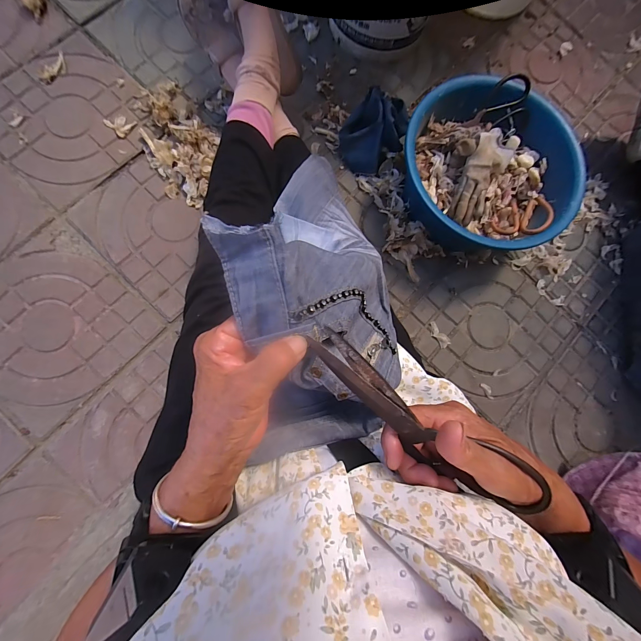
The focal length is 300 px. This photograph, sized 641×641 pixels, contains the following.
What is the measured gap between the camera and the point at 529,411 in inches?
23.76

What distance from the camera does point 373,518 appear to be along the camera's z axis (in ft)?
0.61

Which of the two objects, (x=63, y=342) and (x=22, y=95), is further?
(x=22, y=95)

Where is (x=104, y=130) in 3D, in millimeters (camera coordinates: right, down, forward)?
(-449, -396, 617)

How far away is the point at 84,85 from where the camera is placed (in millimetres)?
623

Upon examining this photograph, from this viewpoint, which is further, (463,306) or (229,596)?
(463,306)

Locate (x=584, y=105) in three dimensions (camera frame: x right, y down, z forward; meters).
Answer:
(0.636, -0.520, 0.716)

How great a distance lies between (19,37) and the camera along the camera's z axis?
0.63 m

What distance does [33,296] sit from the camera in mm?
568

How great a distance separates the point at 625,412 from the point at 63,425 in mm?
1094

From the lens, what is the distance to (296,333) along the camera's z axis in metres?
0.21

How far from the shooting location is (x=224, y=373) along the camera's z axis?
194mm

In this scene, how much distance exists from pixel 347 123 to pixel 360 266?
51.9cm

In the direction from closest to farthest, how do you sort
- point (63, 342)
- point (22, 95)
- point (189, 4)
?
1. point (189, 4)
2. point (63, 342)
3. point (22, 95)

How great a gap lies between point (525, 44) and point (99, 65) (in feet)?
3.22

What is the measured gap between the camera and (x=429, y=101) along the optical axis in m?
0.54

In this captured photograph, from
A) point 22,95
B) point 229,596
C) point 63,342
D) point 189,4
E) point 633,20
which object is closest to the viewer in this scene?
point 229,596

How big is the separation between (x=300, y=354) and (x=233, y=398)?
51 millimetres

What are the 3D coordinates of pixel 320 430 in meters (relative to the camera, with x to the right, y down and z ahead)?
(0.000, 0.105, 0.284)

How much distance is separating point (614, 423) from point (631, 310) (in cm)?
23.1

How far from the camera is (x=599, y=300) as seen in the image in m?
0.65

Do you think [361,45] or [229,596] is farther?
[361,45]

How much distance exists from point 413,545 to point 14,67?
1061 mm
